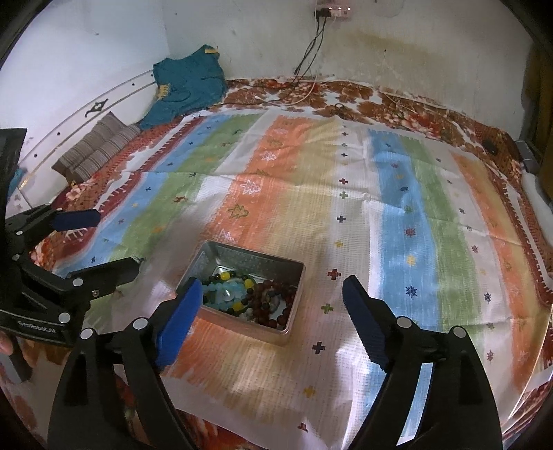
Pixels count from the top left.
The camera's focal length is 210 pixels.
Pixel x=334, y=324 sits 0.243 m from the camera.
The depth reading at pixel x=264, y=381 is 0.201 m.
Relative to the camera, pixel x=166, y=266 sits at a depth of 0.315 m.
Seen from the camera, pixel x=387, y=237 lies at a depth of 0.341 m.
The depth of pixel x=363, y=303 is 0.091 m.
